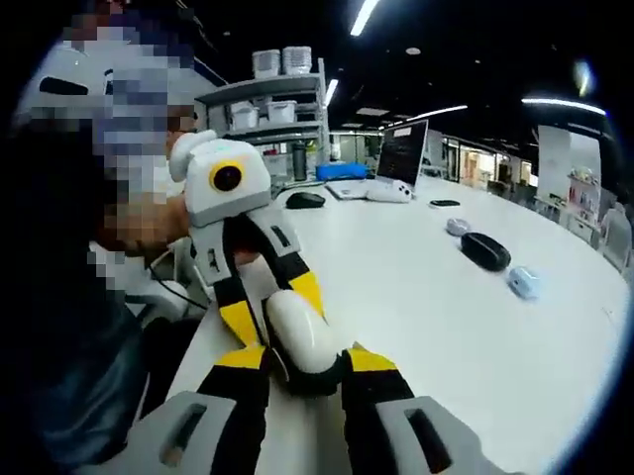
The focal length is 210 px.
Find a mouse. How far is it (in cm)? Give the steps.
Position in the image: (302, 200)
Endpoints: (287, 200), (325, 200)
Span in the image = 325 - 287 = 38 px
Actual span ≈ 9.4 cm
Depth = focal length × actual span / span in the image = 210 × 9.4 / 38 = 51.9 cm
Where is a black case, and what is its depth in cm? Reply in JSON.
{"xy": [480, 247], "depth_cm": 21.5}
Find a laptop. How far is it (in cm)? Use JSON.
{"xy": [403, 142], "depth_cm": 61.9}
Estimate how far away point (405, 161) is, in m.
0.609
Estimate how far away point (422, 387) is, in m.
0.098
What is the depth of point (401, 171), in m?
0.636
